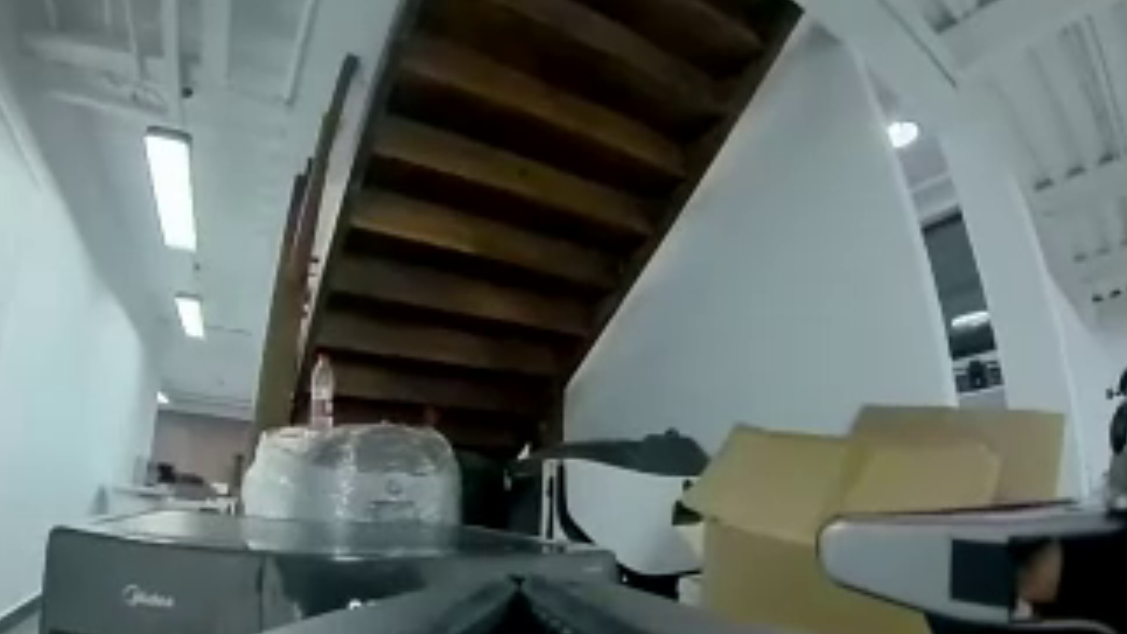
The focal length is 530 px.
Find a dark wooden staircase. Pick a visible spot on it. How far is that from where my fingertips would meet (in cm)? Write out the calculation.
Where the fingertips would meet: pixel (543, 565), depth: about 11.0 cm
Dark wooden staircase: pixel (575, 131), depth: about 169.4 cm
Forward = object depth - fingertip depth = 169.4 - 11.0 = 158.4 cm
Right of the fingertips: about 22.0 cm
Down from the fingertips: about -69.6 cm
Total distance = sqrt(forward^2 + right^2 + down^2) = sqrt(158.4^2 + 22.0^2 + (-69.6)^2) = 174.4 cm
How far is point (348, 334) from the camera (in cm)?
206.4
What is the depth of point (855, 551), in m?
0.140
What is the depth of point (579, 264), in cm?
212.8
